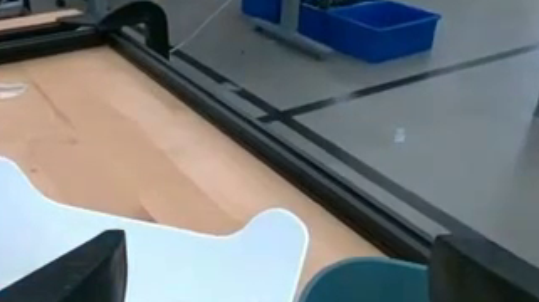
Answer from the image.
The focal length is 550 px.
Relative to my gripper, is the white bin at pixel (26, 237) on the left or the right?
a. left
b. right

a.

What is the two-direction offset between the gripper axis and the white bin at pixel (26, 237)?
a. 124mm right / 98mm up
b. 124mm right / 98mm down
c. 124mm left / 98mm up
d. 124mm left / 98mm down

d.

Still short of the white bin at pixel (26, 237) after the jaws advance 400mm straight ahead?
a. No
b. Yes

a.

